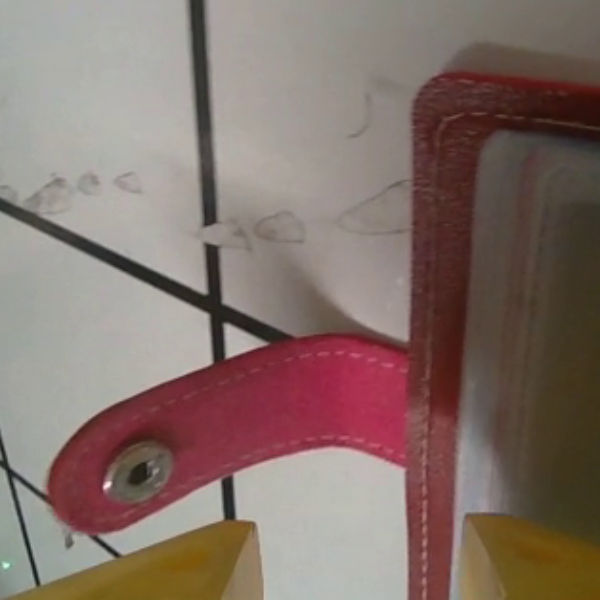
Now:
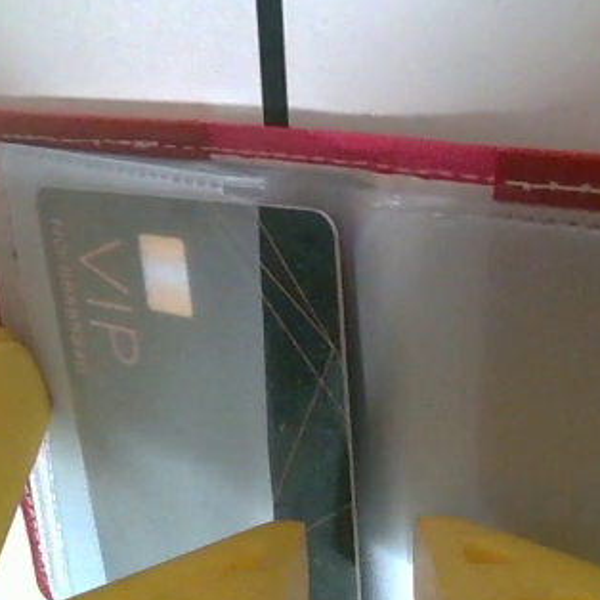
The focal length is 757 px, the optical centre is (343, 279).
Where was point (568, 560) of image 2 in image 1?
on the gripper
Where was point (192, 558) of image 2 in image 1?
on the gripper
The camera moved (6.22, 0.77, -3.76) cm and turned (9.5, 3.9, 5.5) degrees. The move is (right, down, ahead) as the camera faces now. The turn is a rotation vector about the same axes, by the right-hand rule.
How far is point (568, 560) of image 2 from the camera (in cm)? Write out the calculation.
Match in image 1: it moves with the camera, so can't triangulate
Depth by eye ≈ 7.5 cm
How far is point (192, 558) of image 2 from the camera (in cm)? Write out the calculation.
Match in image 1: it moves with the camera, so can't triangulate
Depth by eye ≈ 7.8 cm
